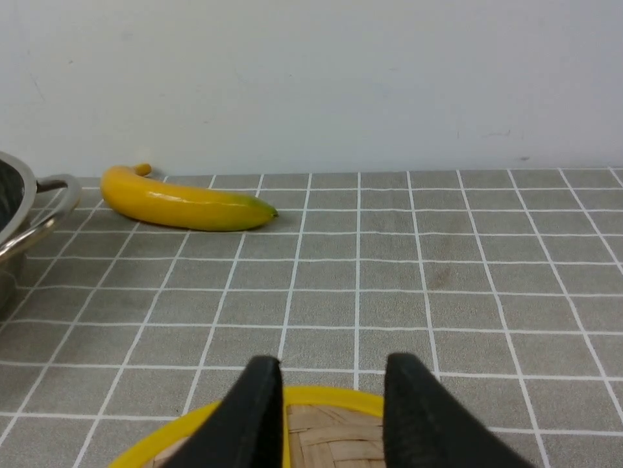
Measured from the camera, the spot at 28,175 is 16.9 inches away.
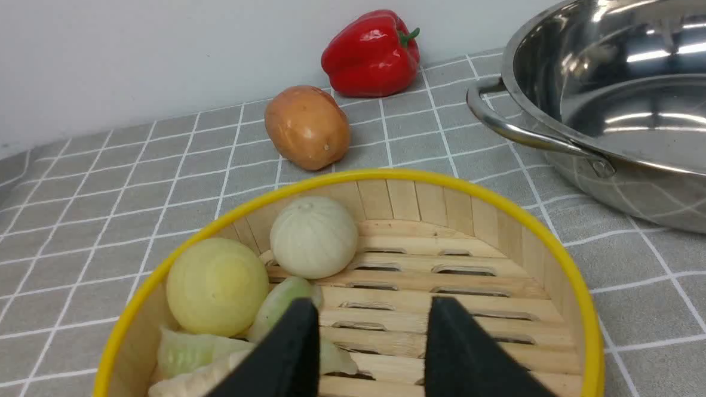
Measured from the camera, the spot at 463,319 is 4.0 inches away.
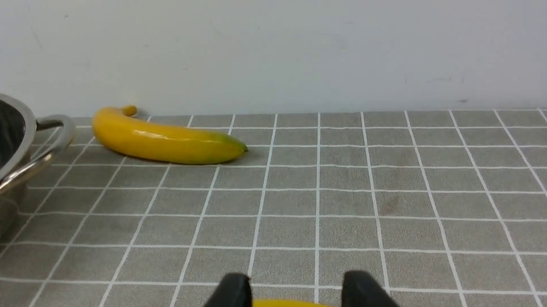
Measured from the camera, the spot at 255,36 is 21.6 inches away.
